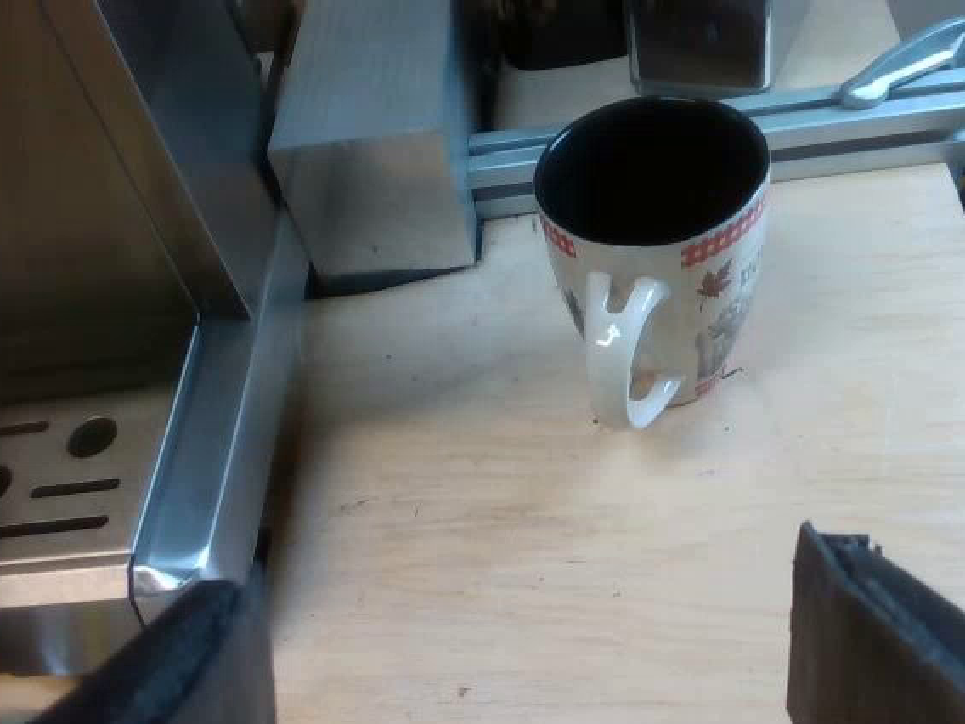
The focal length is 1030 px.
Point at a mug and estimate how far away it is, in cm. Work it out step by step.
Pixel: (651, 186)
Edges: (631, 98), (708, 389)
Size in pixels = √((708 - 631)² + (389 - 98)²) = 301 px
Physical size ≈ 11.7 cm
Distance from the camera = focal length × physical size / size in pixels = 1030 × 11.7 / 301 = 40.0 cm
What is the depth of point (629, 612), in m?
0.369
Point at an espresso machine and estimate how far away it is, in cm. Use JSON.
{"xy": [126, 259], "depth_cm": 40.7}
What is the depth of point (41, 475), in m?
0.383
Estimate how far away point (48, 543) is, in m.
0.360
